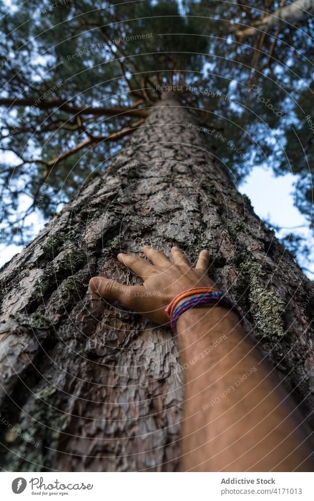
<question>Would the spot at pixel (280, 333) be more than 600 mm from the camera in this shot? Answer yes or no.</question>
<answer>no</answer>
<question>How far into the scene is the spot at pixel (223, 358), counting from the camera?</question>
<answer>approx. 284 mm</answer>
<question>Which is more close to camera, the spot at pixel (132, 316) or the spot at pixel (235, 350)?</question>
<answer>the spot at pixel (235, 350)</answer>
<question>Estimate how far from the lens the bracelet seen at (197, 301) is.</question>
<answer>approx. 330 mm</answer>
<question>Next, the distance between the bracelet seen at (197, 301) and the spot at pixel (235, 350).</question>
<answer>approx. 63 mm</answer>
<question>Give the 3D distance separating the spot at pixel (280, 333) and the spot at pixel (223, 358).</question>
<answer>approx. 94 mm</answer>
